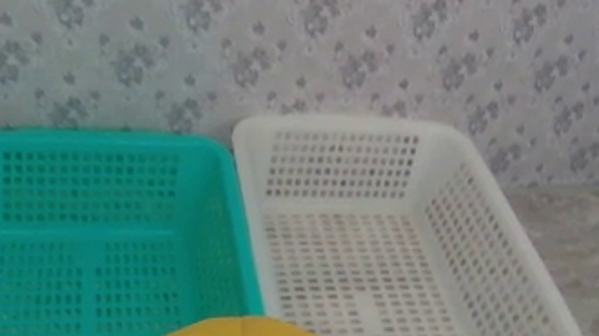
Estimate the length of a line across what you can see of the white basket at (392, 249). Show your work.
Real size ~ 32.1 cm
Opposite edges: (238, 163), (573, 323)
Size in the image = sqrt((573 - 238)**2 + (323 - 163)**2) = 371 px
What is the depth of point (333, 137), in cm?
76.1
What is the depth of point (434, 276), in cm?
73.8
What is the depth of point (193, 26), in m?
0.668
